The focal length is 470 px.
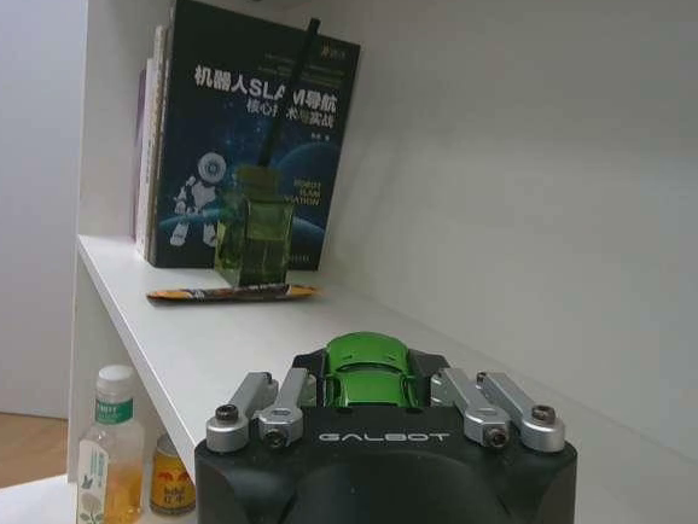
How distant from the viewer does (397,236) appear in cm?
45.7

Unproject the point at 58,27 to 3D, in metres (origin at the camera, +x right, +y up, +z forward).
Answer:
(-1.008, 0.817, 1.608)

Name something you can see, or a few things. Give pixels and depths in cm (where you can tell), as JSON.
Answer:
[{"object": "green toy car", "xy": [373, 371]}, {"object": "green diffuser bottle", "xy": [255, 236], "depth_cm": 42.9}]

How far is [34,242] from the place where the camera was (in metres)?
1.739

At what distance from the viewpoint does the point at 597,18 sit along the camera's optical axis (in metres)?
0.299

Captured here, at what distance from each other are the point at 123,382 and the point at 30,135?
1.540 meters

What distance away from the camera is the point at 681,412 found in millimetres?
264

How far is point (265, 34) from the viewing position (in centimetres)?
46.3

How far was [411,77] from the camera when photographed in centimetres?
44.2

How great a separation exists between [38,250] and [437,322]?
1827mm

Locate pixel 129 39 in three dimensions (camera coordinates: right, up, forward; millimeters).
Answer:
(-260, 265, 552)

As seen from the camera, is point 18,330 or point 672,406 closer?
point 672,406

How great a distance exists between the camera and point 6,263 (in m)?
1.738

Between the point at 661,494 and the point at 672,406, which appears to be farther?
the point at 672,406

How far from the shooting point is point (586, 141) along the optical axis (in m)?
0.307

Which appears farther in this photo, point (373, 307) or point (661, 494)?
point (373, 307)

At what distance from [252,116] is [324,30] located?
166 millimetres

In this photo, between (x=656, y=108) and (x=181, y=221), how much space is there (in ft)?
1.338
